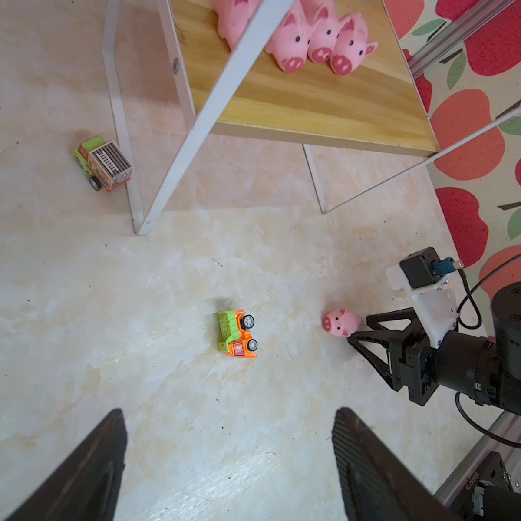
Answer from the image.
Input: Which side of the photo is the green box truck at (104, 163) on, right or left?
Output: Left.
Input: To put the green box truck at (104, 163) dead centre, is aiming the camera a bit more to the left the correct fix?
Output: Yes.
